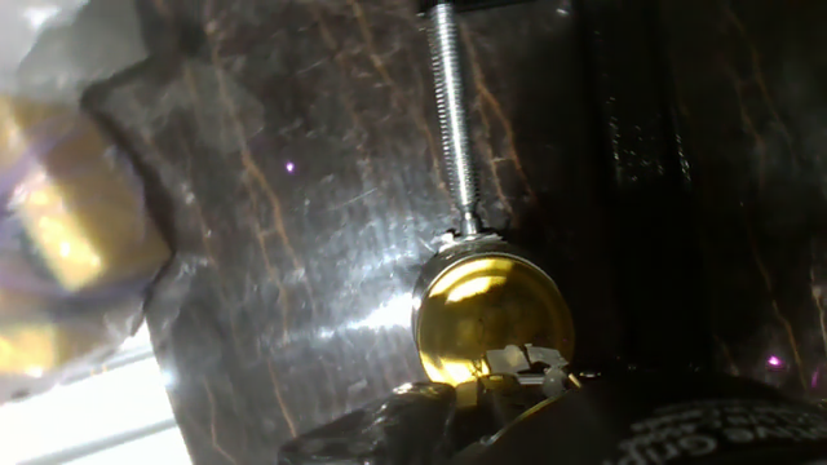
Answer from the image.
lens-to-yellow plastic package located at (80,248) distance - 286 millimeters
